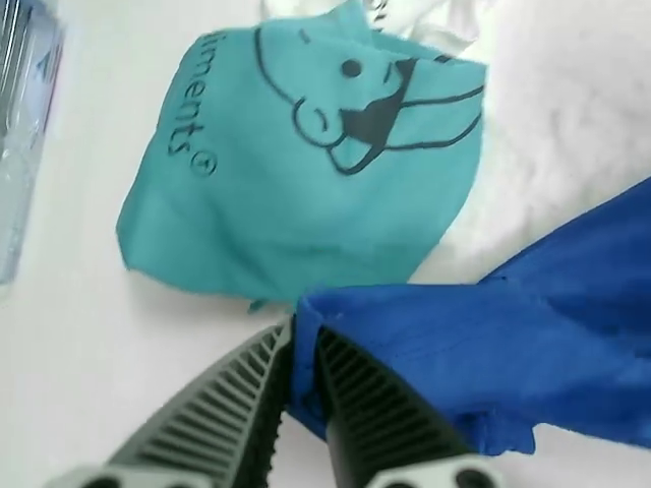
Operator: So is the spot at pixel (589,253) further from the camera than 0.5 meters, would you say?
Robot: No.
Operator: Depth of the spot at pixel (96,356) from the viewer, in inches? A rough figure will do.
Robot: 12 inches.
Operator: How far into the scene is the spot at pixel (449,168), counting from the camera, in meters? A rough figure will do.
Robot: 0.22 meters.
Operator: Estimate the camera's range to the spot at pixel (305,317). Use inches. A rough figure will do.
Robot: 5 inches.
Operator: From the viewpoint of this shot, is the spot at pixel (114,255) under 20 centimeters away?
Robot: No.
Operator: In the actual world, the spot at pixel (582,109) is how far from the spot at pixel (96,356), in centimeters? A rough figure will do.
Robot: 32 centimeters.
